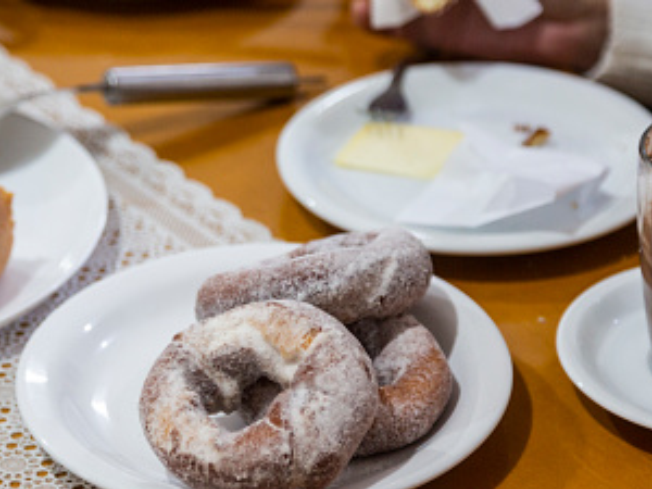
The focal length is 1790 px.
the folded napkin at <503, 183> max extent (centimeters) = 9.8
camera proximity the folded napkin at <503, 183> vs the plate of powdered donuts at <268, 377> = plate of powdered donuts
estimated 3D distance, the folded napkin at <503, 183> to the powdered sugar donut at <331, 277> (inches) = 6.7
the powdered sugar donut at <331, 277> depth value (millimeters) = 708
